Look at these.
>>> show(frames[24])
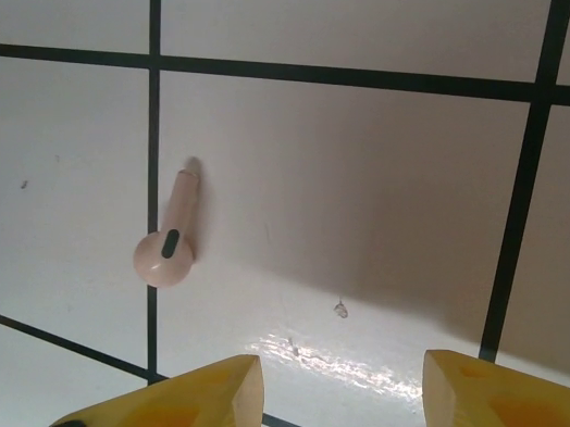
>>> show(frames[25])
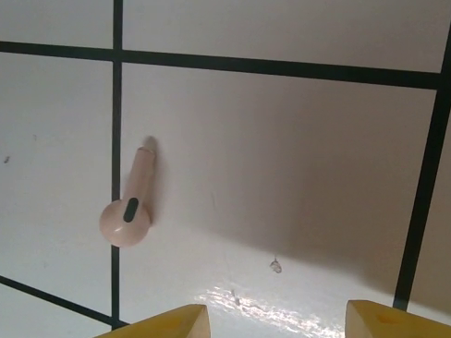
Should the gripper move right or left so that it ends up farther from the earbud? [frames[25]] Right.
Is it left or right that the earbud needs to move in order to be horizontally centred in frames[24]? Right.
